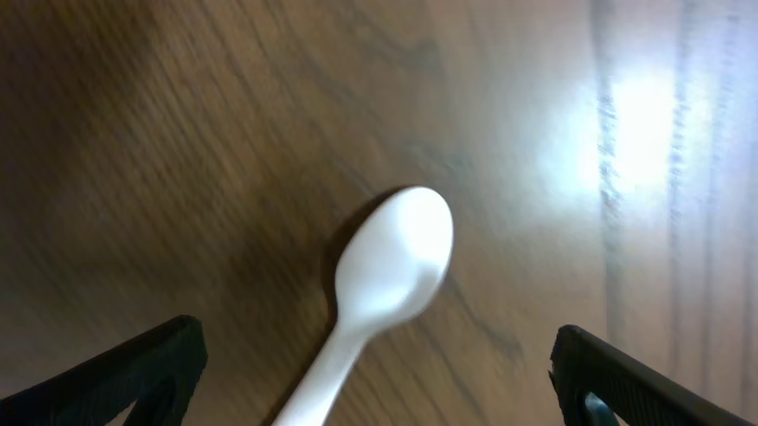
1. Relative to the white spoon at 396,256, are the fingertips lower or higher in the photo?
lower
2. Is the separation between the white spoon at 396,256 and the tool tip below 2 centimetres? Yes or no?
no
